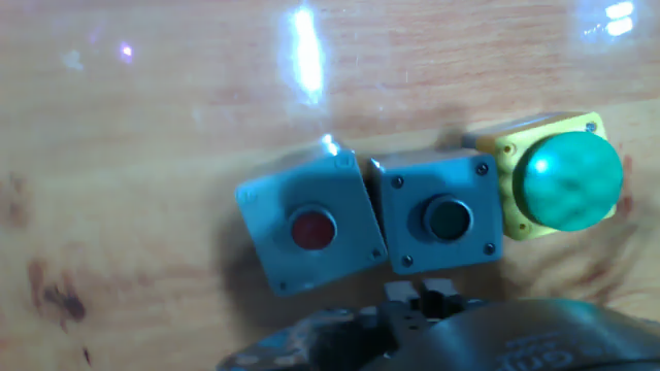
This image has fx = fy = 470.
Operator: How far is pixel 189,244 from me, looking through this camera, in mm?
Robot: 293 mm
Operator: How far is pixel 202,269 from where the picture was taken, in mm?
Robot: 296 mm
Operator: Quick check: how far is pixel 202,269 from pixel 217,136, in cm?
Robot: 8.4 cm
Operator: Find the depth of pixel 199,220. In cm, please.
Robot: 29.1 cm
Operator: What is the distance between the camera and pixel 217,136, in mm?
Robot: 285 mm
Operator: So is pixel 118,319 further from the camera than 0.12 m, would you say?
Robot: Yes
